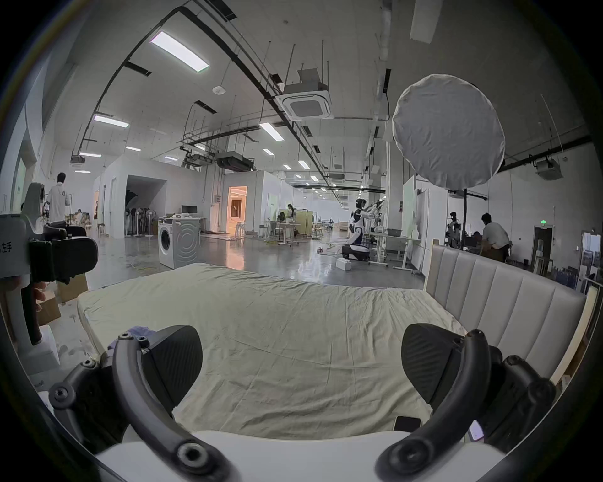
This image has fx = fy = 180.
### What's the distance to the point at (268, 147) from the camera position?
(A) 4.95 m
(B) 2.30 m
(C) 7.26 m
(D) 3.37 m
C

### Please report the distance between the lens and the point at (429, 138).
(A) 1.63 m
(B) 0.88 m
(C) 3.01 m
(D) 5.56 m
B

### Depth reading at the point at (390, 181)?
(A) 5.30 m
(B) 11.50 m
A

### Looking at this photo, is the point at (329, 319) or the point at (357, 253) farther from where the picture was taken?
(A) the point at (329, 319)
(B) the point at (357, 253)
B

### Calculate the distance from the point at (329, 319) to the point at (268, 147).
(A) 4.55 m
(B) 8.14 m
B

